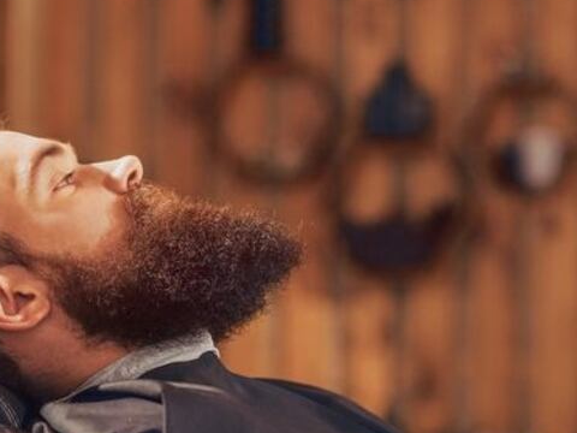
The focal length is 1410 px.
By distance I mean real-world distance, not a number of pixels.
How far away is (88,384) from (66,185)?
0.73ft

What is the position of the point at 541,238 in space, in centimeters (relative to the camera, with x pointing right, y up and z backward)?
(73, -6, -407)

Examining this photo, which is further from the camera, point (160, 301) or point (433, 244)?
point (433, 244)

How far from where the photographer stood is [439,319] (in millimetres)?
4081

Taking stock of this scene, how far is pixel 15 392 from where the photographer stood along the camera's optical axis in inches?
60.7

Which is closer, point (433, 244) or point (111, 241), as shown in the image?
point (111, 241)

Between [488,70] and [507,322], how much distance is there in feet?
2.40

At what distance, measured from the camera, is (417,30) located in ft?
13.6

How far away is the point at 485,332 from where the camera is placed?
4.07 meters

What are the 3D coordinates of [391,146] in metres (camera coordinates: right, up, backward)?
(0.30, 0.20, -4.10)

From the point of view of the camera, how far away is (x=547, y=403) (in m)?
4.06

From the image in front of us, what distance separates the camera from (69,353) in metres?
1.54

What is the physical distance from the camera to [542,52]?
411 centimetres

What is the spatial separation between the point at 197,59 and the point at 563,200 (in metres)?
1.14

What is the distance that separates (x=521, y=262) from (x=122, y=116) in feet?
4.08

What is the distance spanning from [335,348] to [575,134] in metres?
0.92

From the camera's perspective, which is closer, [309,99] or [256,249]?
[256,249]

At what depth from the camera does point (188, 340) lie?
157 centimetres

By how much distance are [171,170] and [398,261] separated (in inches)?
28.3

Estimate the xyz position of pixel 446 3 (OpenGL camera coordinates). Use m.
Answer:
(0.46, 0.62, -4.13)

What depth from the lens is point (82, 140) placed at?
4.17m
